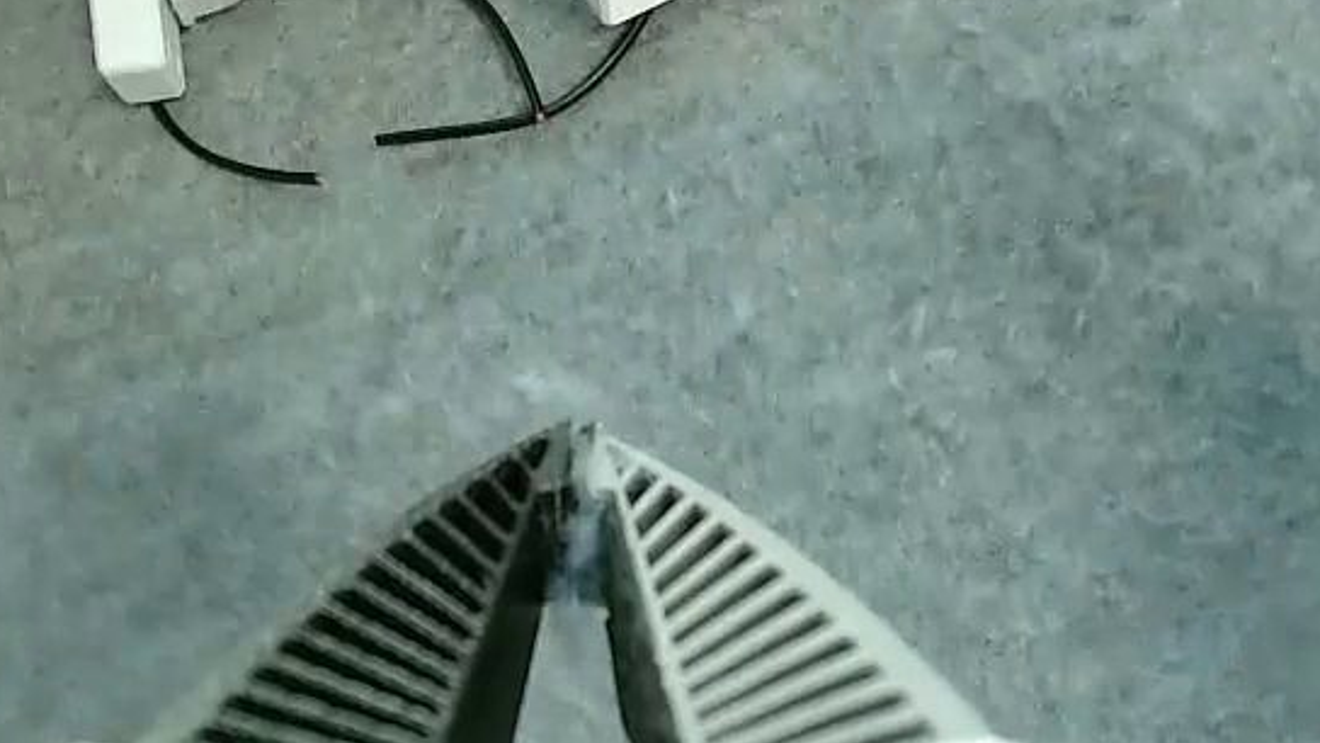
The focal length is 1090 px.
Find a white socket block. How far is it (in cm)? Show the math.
Position in the image: (137, 47)
Edges: (90, 18), (167, 10)
Apparent size = √((167 - 90)² + (18 - 10)²) = 77 px
Real size ≈ 2.3 cm
Depth = focal length × real size / apparent size = 1090 × 2.3 / 77 = 32.6 cm
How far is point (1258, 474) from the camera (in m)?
0.260
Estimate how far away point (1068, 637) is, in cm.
25.7
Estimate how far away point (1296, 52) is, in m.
0.290
